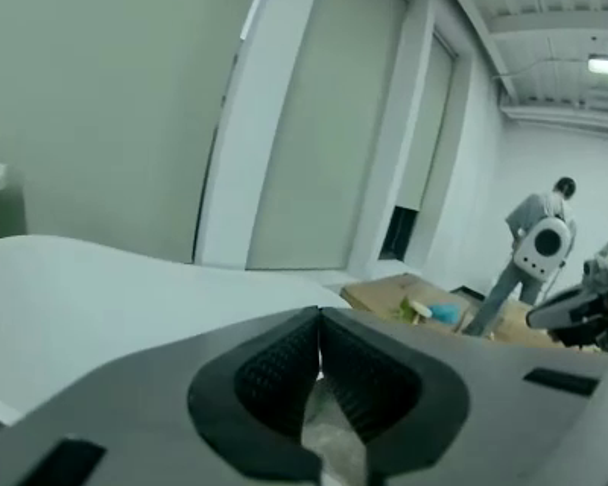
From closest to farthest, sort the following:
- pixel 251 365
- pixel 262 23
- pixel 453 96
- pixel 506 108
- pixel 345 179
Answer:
pixel 251 365, pixel 262 23, pixel 345 179, pixel 453 96, pixel 506 108

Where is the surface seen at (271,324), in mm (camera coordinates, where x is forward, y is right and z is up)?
(103, -14, -36)

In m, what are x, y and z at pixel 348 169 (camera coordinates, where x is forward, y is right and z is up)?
(1.479, 0.306, 0.496)

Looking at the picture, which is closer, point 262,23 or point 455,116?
point 262,23

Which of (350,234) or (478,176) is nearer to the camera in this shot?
(350,234)

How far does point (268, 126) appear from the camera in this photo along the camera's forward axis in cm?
93.0

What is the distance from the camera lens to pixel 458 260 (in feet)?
9.786

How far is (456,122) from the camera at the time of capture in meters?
1.917

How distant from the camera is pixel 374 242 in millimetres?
1612

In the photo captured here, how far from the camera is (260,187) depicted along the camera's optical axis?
1039 mm

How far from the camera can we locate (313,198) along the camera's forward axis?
4.673 ft

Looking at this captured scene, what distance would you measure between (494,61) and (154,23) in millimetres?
3632

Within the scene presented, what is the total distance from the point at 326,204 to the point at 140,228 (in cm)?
107.9

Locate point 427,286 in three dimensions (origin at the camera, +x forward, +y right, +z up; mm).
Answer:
(1549, 877, -340)

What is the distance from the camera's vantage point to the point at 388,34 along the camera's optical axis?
1168 millimetres

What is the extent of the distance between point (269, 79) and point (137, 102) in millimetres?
598

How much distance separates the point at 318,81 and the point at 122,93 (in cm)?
101.3

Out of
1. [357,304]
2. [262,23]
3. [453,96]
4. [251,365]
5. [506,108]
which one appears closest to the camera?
[251,365]

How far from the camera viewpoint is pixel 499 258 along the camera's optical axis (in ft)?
10.143

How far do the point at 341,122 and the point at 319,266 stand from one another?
1.023 meters

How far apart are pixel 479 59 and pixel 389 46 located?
1.672m

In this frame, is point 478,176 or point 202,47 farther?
point 478,176

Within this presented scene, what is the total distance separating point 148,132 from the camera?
0.827 metres
